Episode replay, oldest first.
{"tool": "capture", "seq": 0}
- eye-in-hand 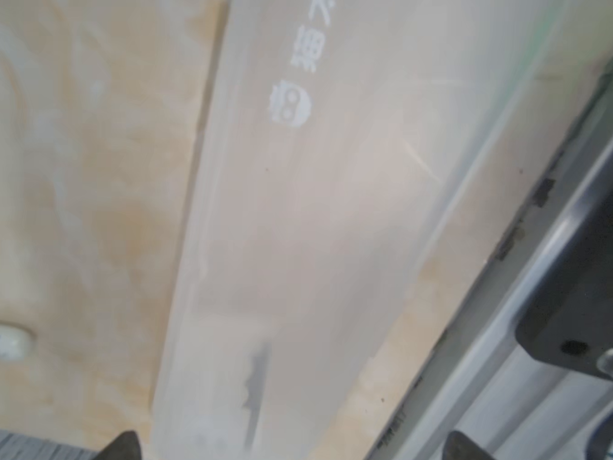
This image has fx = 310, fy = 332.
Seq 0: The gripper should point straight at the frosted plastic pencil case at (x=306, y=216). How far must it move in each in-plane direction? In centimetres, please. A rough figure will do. right: 1 cm; up: 5 cm
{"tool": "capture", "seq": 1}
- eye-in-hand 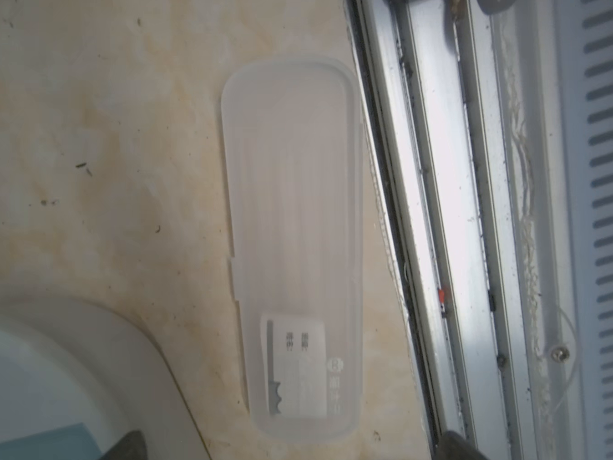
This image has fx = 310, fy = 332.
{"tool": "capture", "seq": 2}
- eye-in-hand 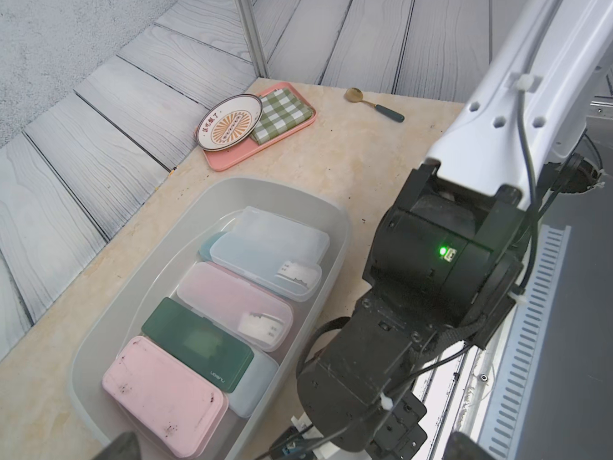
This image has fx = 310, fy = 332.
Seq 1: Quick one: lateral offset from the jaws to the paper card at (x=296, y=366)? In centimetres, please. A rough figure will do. right: 1 cm
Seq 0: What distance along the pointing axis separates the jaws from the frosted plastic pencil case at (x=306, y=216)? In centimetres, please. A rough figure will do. 4 cm
